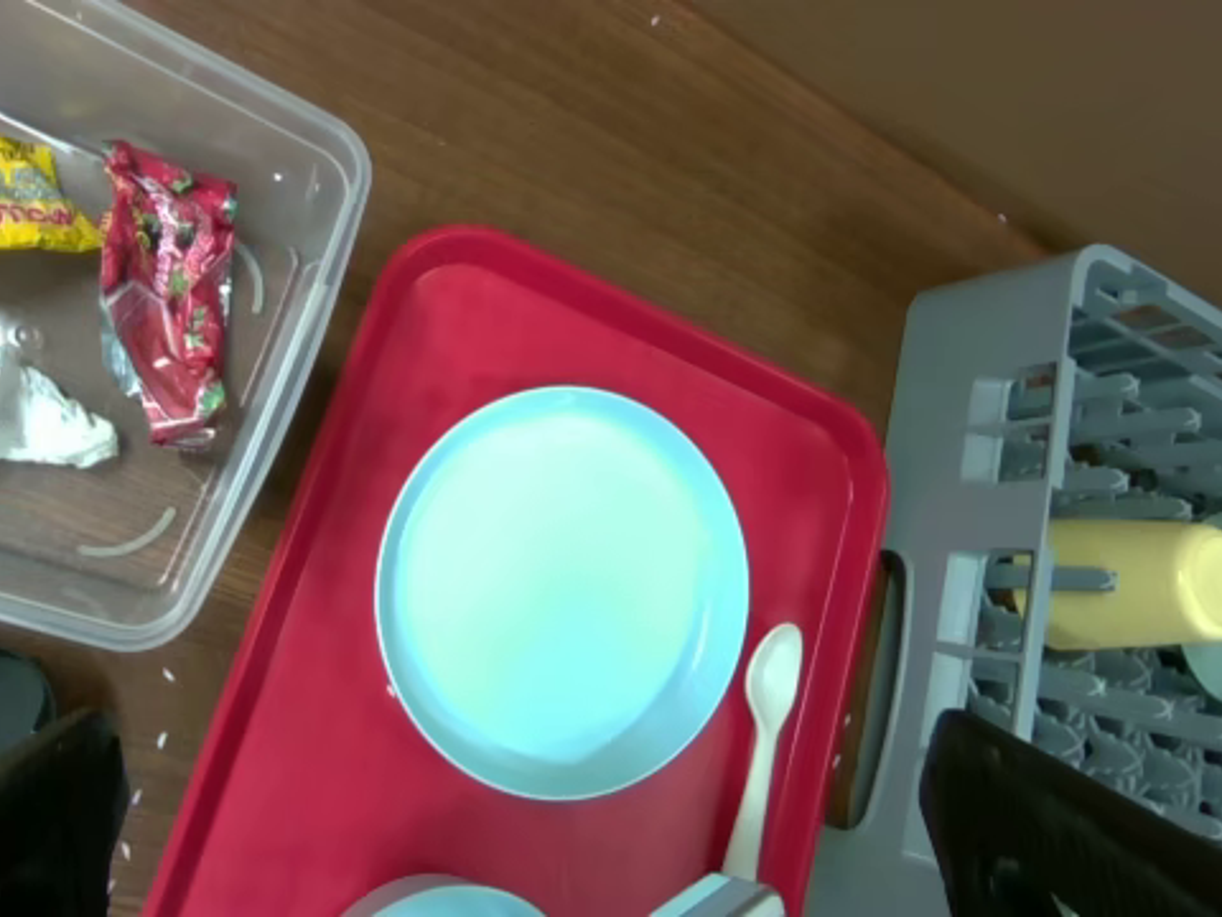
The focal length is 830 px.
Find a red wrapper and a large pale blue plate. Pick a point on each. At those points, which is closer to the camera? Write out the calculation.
Red wrapper: at (169, 220), depth ≈ 32.9 cm
Large pale blue plate: at (561, 564), depth ≈ 39.4 cm
Depths: 32.9 < 39.4
Closer: red wrapper
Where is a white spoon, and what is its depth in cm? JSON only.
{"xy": [775, 661], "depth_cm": 42.4}
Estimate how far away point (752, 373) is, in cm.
43.9
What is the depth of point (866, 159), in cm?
50.2
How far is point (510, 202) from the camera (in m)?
0.410
